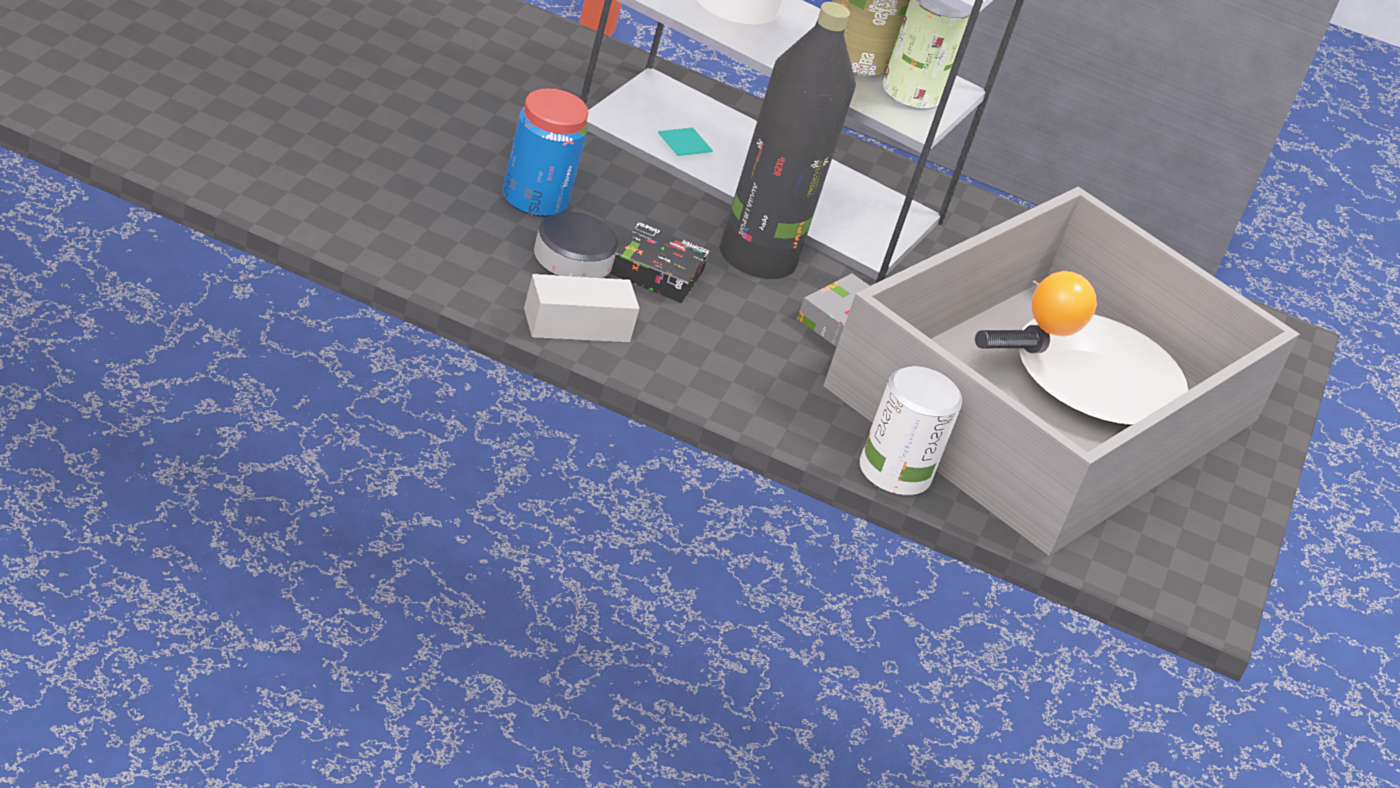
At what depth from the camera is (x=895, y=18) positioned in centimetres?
265.3

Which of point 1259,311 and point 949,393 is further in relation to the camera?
point 1259,311

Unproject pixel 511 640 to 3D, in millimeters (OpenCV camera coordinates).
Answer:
(-250, 327, 3284)

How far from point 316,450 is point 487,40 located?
80.6cm

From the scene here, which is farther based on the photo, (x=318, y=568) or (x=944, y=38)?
(x=318, y=568)

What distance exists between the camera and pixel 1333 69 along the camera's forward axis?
5.215 metres

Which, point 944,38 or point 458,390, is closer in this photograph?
point 944,38

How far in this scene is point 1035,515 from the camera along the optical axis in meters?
2.411

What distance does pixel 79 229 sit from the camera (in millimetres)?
3749

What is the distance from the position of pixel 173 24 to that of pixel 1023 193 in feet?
6.774

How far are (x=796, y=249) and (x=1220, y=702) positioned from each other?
48.51 inches

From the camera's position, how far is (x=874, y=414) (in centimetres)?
251.0

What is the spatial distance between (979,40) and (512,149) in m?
1.884

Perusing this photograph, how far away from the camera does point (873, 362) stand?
248.8 cm

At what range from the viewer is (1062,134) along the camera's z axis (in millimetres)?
4391

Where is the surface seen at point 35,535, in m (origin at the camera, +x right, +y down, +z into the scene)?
(-0.864, 0.184, 3.222)

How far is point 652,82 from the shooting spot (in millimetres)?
2914
